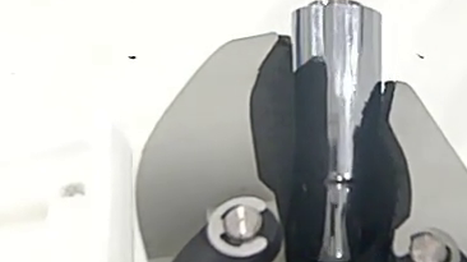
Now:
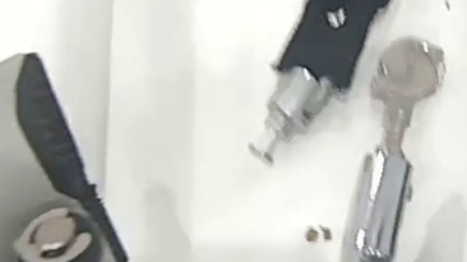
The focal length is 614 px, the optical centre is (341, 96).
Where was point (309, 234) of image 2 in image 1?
out of view
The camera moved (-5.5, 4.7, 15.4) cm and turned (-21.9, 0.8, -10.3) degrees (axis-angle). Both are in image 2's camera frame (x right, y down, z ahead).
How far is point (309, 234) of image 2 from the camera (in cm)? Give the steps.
Match in image 1: out of view, so can't triangulate
Estimated depth ≈ 21.5 cm
